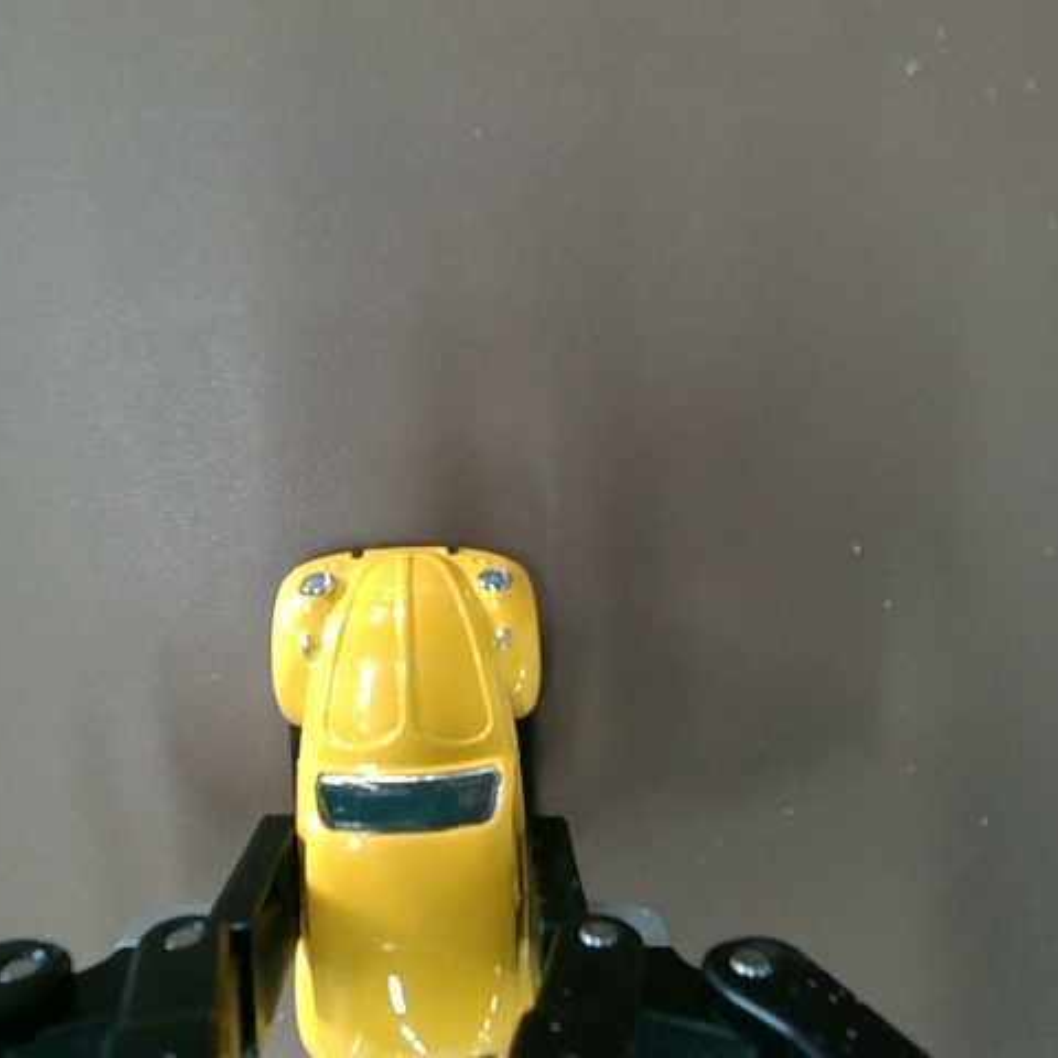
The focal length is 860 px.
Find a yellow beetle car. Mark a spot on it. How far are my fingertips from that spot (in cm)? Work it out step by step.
Where the fingertips would meet: pixel (411, 861), depth: about 16.4 cm
Yellow beetle car: pixel (406, 649), depth: about 14.1 cm
Ahead = object depth - fingertip depth = 14.1 - 16.4 = -2.3 cm
Right of the fingertips: about 0.1 cm
Down from the fingertips: about -4.4 cm
Total distance = sqrt(ahead^2 + right^2 + down^2) = sqrt((-2.3)^2 + 0.1^2 + (-4.4)^2) = 5.0 cm
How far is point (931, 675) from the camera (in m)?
0.17
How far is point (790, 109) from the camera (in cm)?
15.9
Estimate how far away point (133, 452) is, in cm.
16.1
